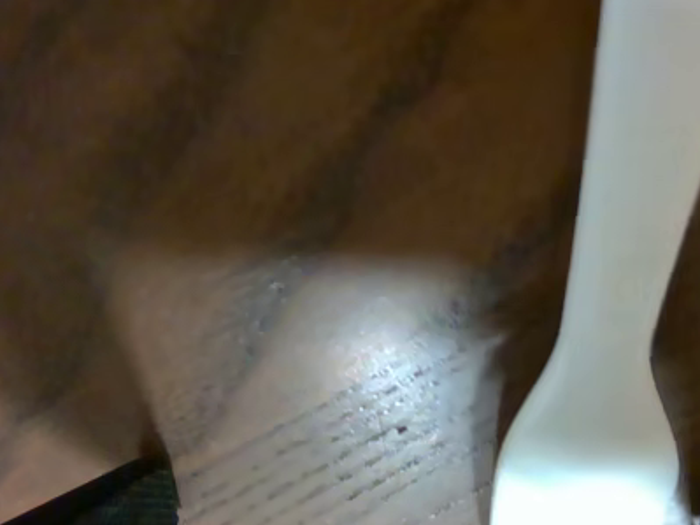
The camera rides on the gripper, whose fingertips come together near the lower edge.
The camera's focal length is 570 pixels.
The gripper should point straight at the fork seen at <588, 464>. How far must it move in each in-plane direction? Give it in m.
0.023 m right and 0.015 m up, roughly.
